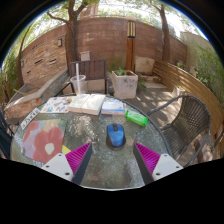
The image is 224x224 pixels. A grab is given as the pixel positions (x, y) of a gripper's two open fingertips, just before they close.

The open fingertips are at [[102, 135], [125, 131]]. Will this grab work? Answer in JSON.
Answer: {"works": true}

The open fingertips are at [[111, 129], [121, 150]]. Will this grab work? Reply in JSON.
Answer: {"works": false, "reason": "finger_hits_object"}

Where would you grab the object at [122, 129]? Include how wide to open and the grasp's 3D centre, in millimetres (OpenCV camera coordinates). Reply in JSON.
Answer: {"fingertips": [[103, 135], [127, 136]], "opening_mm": 82, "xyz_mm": [11, 80, 280]}

